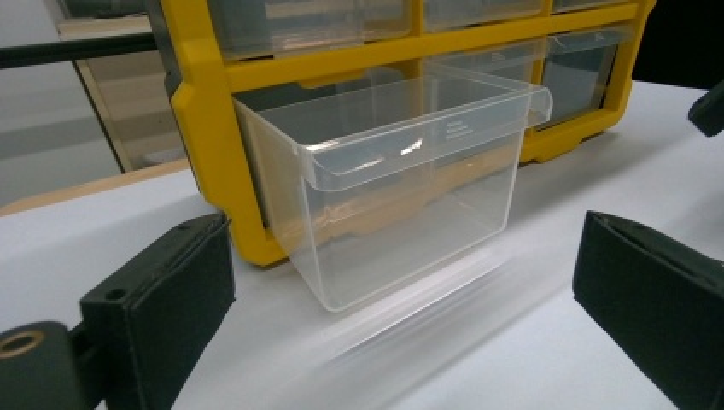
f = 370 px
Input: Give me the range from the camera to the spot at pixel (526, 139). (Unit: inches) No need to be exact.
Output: 12 inches.
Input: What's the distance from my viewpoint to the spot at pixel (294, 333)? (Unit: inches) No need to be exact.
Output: 7 inches.
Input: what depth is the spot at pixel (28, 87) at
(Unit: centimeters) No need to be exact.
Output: 100 centimeters.
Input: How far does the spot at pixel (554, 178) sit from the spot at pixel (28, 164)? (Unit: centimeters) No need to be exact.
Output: 135 centimeters.
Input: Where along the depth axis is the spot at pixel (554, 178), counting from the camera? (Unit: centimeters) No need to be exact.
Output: 31 centimeters.
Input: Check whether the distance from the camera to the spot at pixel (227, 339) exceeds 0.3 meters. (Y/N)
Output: N.
